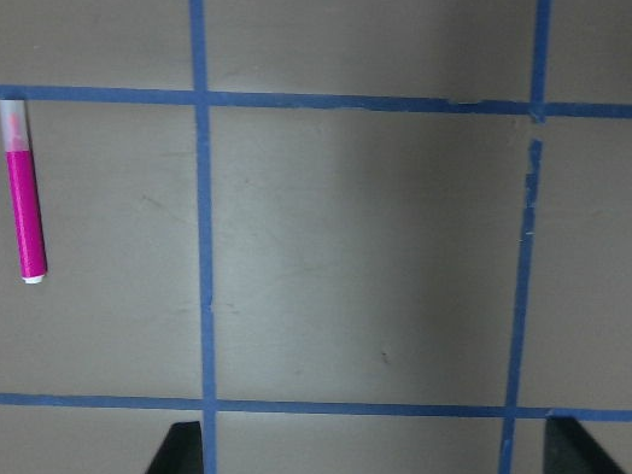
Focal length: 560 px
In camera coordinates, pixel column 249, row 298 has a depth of 44 cm.
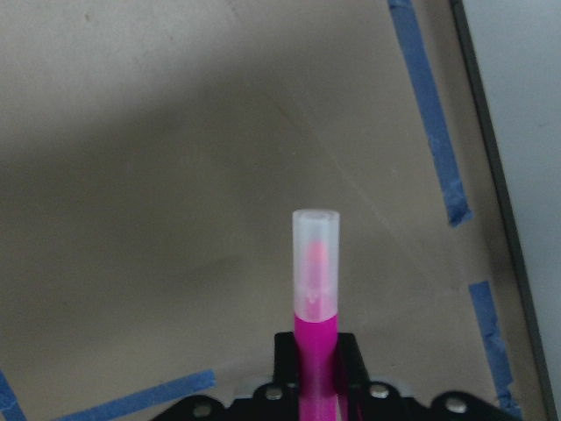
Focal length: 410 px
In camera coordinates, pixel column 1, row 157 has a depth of 18 cm.
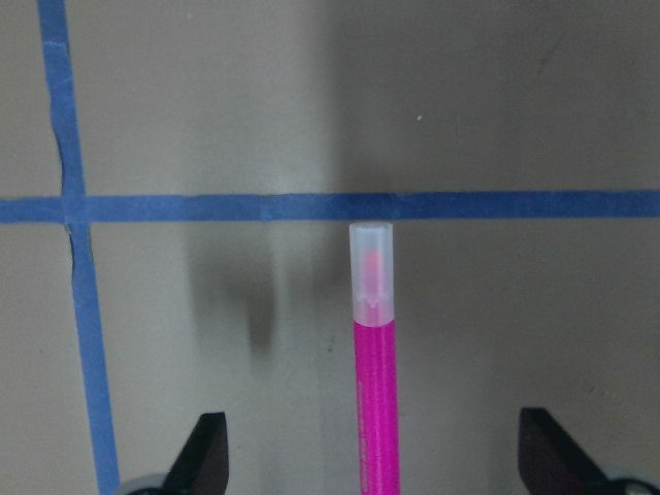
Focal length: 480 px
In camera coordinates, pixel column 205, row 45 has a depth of 17 cm.
